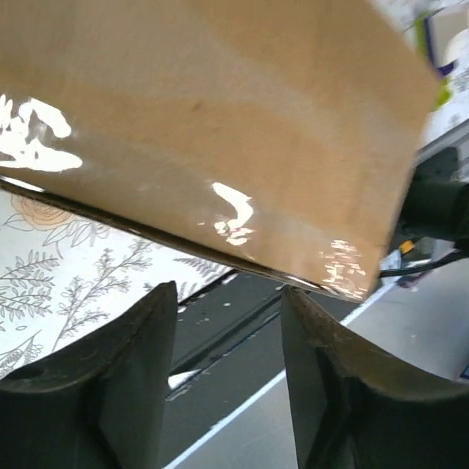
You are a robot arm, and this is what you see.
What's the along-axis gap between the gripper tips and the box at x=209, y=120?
1.3 in
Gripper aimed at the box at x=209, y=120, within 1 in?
No
